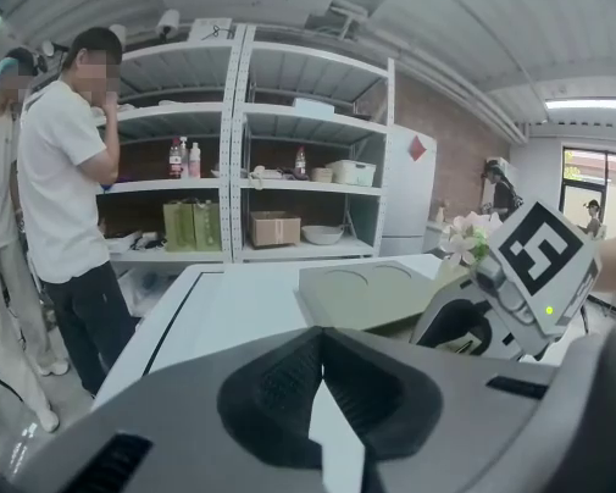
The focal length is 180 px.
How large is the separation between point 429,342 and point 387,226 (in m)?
1.286

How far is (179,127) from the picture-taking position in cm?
101.3

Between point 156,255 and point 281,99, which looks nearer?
point 156,255

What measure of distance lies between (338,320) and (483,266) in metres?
0.163

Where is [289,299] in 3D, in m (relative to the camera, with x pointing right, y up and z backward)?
(-0.034, -0.099, -0.336)

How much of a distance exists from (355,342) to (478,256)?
0.355 meters

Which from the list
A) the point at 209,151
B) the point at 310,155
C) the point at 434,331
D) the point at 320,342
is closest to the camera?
the point at 320,342

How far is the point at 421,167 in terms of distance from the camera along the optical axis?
1235mm

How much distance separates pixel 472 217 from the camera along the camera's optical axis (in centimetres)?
30.8

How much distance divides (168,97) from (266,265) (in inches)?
71.04

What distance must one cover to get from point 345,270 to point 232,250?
869mm

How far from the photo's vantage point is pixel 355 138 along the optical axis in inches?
51.29

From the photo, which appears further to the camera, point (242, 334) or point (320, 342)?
point (242, 334)

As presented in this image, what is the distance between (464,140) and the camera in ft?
6.401

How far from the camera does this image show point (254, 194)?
5.053ft

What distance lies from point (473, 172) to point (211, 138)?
3519mm

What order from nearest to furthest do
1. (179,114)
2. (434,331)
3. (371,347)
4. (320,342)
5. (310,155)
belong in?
(371,347)
(320,342)
(434,331)
(179,114)
(310,155)

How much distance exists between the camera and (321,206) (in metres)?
1.726

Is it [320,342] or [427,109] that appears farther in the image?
[427,109]

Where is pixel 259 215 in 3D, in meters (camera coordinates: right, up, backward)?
(-0.350, 0.222, -1.288)

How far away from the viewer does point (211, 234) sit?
1023 millimetres

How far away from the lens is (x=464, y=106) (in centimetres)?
177.5

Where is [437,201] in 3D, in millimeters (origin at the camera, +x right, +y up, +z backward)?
(1734, 592, -2116)
